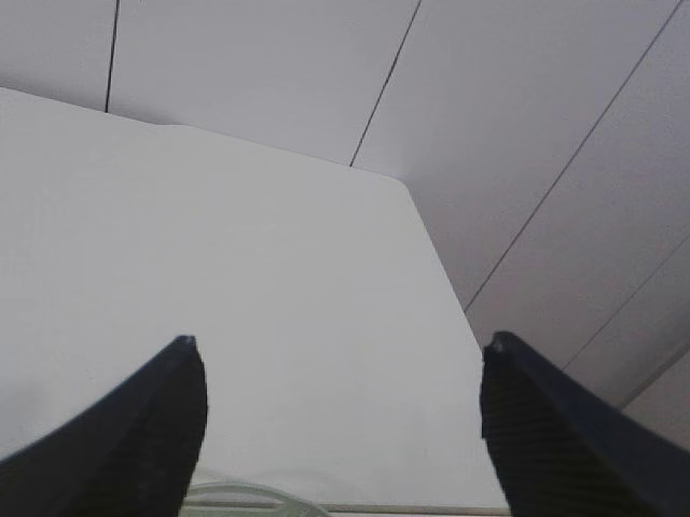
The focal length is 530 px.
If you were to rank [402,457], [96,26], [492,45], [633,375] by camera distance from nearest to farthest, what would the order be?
[402,457] < [96,26] < [492,45] < [633,375]

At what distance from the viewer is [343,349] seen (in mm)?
588

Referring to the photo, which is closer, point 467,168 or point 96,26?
point 96,26

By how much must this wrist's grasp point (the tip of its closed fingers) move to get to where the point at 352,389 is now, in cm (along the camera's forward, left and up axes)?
(42.8, -0.6, -13.2)

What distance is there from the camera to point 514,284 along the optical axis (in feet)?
3.808

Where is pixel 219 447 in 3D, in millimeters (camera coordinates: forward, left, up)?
(454, 109, -179)

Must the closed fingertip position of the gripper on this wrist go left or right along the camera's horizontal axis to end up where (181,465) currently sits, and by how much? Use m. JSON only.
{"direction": "left", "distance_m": 0.031}

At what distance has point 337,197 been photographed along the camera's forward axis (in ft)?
2.731

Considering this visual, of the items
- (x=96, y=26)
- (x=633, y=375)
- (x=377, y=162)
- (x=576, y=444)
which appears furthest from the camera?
(x=633, y=375)

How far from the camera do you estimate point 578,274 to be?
116.0 cm

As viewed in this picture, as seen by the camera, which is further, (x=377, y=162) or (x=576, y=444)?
(x=377, y=162)

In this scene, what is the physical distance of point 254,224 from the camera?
27.85 inches

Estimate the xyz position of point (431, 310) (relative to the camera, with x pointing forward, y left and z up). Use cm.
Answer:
(69.4, -11.1, -9.6)

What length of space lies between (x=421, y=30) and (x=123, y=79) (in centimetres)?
44.2

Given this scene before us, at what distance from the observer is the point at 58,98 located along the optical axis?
2.570ft

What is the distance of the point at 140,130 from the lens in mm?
785

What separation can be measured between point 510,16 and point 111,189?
613 millimetres

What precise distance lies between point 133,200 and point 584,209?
82.8 centimetres

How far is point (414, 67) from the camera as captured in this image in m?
0.822

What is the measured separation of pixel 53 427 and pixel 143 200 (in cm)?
31.7

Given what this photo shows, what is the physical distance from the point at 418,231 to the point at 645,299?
723 mm

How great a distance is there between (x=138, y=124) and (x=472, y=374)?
0.592 metres

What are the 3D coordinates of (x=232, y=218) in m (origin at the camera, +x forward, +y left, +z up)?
(0.703, 0.153, 0.026)

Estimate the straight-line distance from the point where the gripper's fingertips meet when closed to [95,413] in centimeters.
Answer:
5.3

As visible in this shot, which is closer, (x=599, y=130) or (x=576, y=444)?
(x=576, y=444)

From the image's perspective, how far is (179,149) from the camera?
785 mm

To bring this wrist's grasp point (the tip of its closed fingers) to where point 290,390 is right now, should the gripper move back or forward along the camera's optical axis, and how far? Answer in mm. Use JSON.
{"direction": "forward", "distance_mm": 402}
